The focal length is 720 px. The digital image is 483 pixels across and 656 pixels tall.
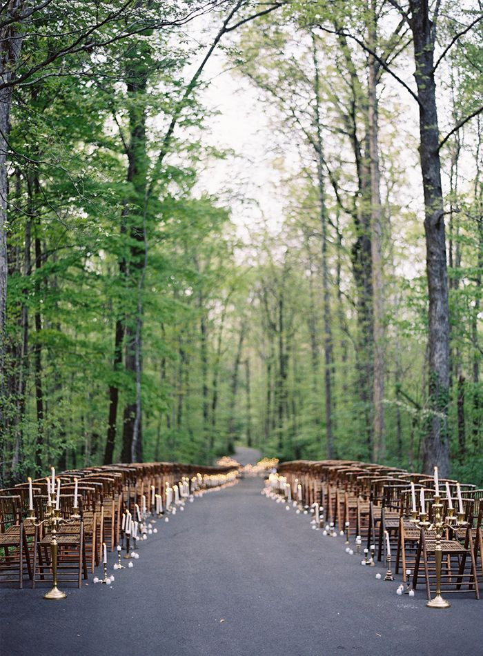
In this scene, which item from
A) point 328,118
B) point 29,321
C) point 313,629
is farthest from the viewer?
point 328,118

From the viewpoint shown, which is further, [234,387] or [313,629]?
[234,387]

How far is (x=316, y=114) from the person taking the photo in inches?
1077

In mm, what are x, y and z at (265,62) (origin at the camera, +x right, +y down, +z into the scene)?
(916, -9935, 26984)

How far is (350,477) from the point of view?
12.8 metres

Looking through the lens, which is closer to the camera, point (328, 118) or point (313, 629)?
point (313, 629)

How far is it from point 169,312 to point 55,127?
304 inches

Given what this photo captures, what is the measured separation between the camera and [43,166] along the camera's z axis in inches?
638

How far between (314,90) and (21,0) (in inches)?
771

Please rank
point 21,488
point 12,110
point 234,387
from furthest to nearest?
point 234,387
point 12,110
point 21,488

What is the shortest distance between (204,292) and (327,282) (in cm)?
823

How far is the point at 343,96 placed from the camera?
26906mm

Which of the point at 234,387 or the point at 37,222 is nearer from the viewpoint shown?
the point at 37,222

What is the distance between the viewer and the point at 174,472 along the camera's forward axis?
21297 mm

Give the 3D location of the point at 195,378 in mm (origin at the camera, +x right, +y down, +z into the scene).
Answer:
(-2433, 2670, 38250)

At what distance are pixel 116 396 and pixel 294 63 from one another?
13.9m

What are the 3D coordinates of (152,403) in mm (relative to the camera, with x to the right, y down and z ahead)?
(-2688, 2301, 21875)

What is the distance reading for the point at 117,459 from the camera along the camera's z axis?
109 ft

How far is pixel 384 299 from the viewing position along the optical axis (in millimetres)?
23516

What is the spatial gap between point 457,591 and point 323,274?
24.8 meters

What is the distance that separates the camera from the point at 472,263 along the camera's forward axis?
2514cm

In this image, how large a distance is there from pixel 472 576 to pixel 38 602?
14.5ft

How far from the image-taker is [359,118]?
2647cm
